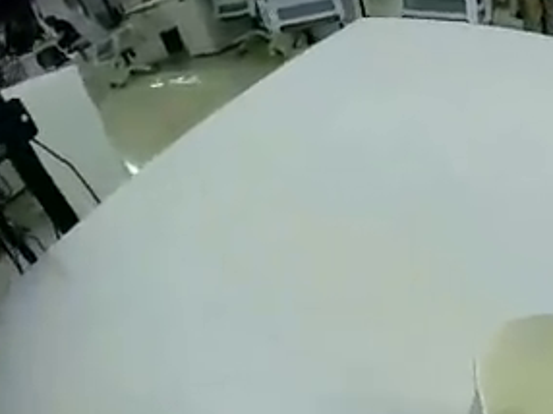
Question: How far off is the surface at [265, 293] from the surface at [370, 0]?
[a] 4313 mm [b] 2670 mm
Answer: a

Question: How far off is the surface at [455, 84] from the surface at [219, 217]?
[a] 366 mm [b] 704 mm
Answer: a

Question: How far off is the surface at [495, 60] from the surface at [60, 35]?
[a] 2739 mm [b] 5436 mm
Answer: b

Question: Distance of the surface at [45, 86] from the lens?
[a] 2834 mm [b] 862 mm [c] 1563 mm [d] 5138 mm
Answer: c

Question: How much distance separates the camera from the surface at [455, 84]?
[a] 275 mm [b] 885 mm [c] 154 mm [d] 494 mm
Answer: d

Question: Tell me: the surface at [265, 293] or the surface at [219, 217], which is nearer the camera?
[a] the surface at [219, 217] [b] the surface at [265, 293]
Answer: b

